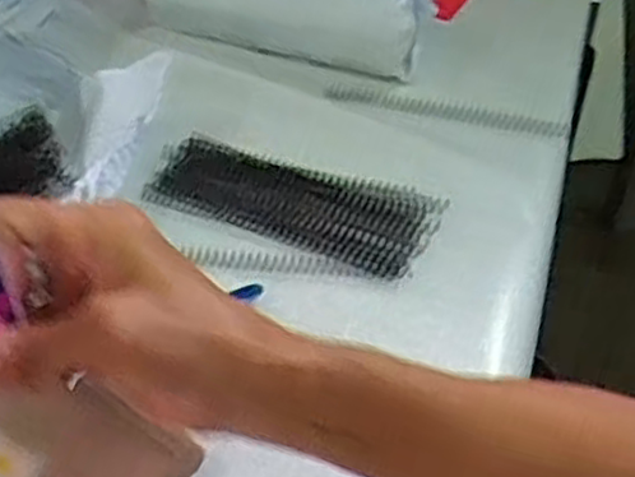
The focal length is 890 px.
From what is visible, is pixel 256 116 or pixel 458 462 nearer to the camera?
pixel 458 462

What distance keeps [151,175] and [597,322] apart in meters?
1.235

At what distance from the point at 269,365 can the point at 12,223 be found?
0.103m

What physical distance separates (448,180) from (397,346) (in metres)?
0.170

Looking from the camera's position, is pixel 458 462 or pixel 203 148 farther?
pixel 203 148

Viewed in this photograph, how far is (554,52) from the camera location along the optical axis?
4.070 ft

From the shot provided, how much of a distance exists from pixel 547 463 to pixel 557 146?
44.6 centimetres

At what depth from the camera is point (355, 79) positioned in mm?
856

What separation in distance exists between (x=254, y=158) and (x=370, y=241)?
0.128 m

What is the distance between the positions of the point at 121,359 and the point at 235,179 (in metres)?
0.417

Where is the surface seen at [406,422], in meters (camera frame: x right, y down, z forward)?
(0.034, 0.071, 0.344)

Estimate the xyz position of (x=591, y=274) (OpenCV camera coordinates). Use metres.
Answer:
(0.493, 0.067, 1.662)

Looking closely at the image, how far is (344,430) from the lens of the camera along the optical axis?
33.9 centimetres

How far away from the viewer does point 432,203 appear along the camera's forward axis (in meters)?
0.682

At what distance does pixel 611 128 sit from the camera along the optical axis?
1.448 metres

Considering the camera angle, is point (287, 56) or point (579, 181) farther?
point (579, 181)

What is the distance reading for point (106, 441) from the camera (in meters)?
0.471

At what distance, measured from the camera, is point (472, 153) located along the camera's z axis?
2.440 feet

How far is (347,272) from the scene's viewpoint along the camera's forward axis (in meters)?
0.626

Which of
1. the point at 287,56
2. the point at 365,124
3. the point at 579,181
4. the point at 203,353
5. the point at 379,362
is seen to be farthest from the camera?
the point at 579,181

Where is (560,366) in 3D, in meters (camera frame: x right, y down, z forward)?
(0.466, 0.248, 1.761)

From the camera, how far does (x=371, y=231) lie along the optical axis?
65.5cm

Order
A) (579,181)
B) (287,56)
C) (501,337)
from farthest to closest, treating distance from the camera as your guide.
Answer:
1. (579,181)
2. (287,56)
3. (501,337)
